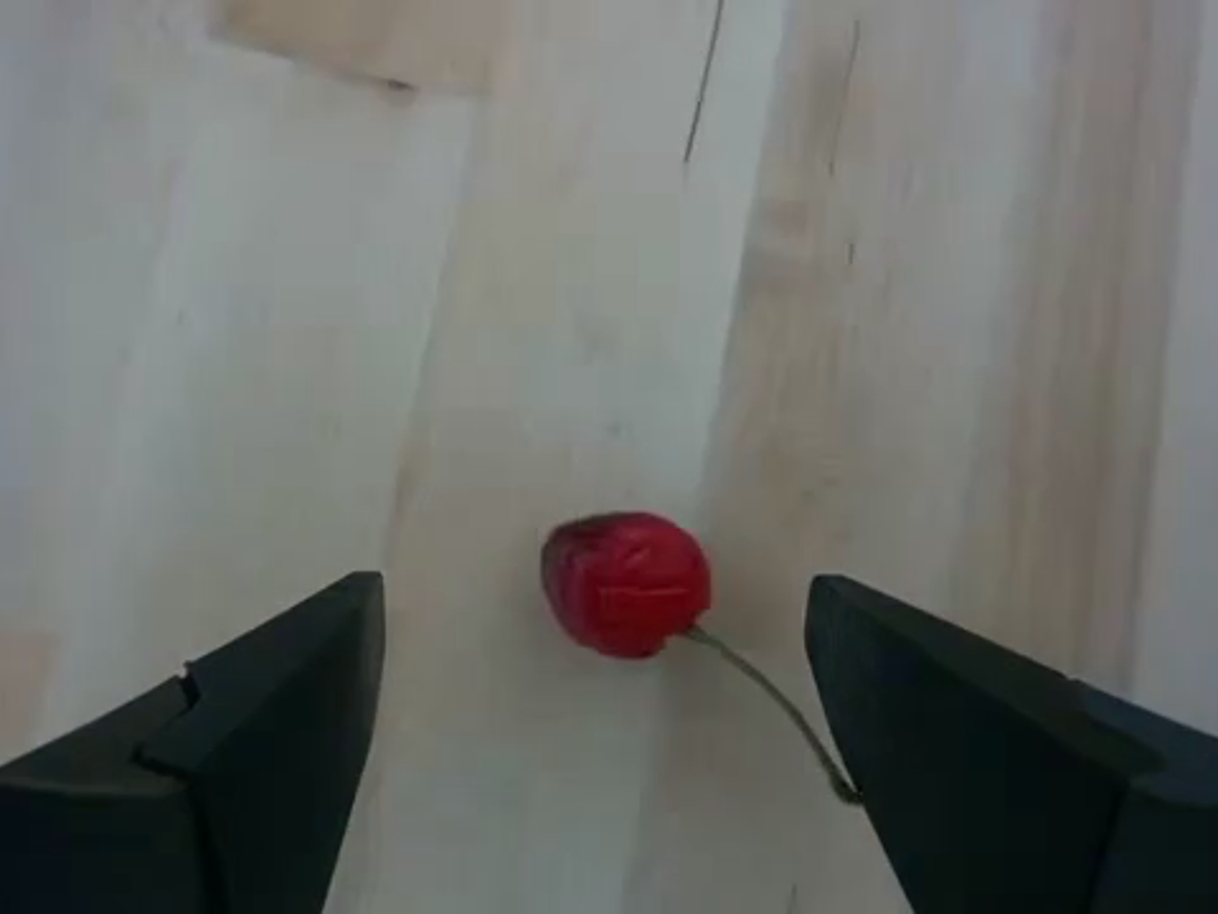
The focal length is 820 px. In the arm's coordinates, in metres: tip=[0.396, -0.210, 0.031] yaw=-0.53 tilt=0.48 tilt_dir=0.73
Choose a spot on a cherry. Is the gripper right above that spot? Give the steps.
Cherry: at (625, 582)
Spot straight below the gripper: (593, 606)
Offset right in the image ≈ 0.004 m
Offset up in the image ≈ 0.003 m
Image right, in the arm's axes = (cos(yaw), sin(yaw)) = (cos(-0.53), sin(-0.53)) = (0.863, -0.506)
Image up, in the arm's axes = (-sin(yaw), cos(yaw)) = (0.506, 0.863)
Move = offset right * image right + offset up * image up = 0.004 * (0.863, -0.506) + 0.003 * (0.506, 0.863) = (0.005, 0.001) m
Target = tip + move = (0.396, -0.210) + (0.005, 0.001) = (0.401, -0.209) m
Distance to move = sqrt(0.005^2 + 0.001^2) = 0.005 m
Lined up (within 0.02 m)? 0.005 < 0.02, so yes
